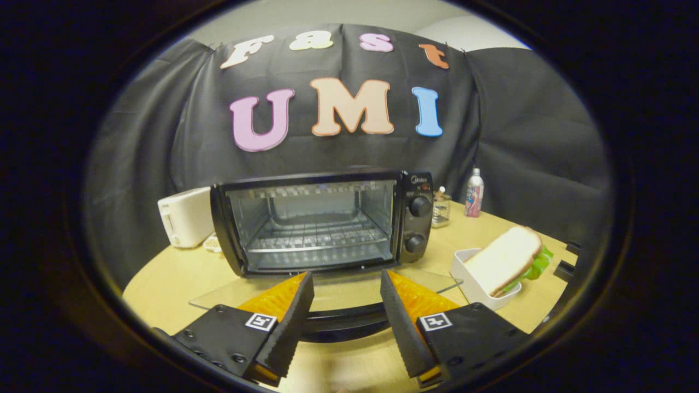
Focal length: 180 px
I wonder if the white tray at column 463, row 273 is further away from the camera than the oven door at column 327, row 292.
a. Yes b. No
b
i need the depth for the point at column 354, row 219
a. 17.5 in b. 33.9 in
a
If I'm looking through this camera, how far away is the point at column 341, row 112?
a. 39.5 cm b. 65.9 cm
b
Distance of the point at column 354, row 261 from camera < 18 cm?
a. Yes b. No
b
